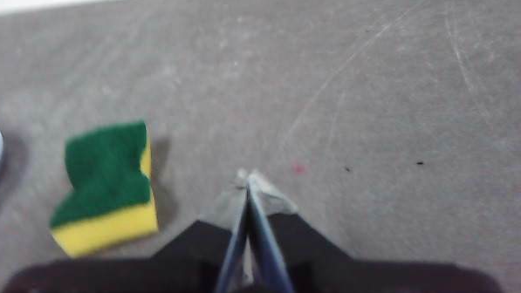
What lateral correction lines the TCP up with the sponge (meters)? No need to be exact. Answer: 0.09 m left.
Report the depth value at the sponge. Give it in meters. No need to be exact. Answer: 0.26 m.
Gripper frame: the sponge's up/down offset from the tool axis (meters)? No need to be exact. Answer: 0.08 m down.
